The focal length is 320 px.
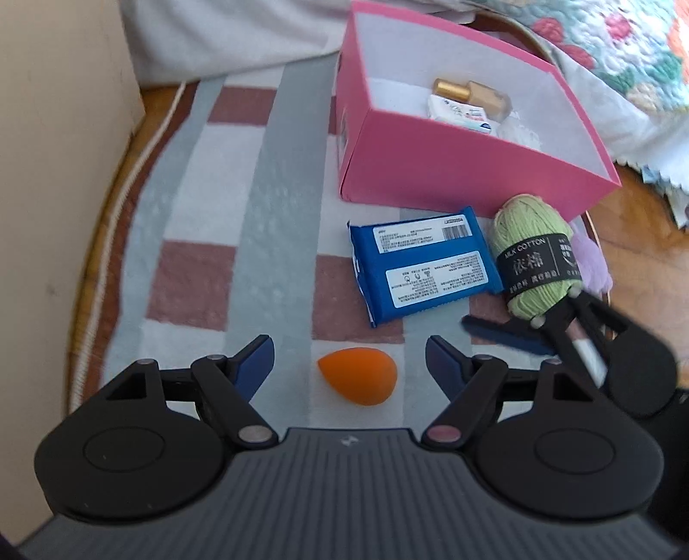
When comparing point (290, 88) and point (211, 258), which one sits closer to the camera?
point (211, 258)

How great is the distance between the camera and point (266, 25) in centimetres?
28.5

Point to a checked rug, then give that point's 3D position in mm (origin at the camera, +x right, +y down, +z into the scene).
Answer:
(240, 180), at (-93, -74, 265)

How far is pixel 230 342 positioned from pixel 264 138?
19.2 cm

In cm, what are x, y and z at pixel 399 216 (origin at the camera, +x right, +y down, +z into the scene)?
(4.7, -4.4, 28.4)

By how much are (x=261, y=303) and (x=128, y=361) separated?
0.115 metres

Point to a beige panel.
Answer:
(51, 129)

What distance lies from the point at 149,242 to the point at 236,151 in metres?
0.117

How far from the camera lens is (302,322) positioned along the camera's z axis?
23.1 cm

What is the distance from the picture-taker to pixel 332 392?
21.5 centimetres

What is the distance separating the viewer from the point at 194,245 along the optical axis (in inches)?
9.24

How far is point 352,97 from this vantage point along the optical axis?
0.751 feet

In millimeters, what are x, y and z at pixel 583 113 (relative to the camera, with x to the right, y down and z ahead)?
(280, -180, 273)

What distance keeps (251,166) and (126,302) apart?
159 millimetres

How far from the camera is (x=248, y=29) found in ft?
0.914

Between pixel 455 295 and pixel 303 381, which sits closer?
pixel 303 381

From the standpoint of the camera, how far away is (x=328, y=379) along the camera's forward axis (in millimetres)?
203

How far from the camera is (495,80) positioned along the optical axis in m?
0.344

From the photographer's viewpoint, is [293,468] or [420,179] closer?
[293,468]
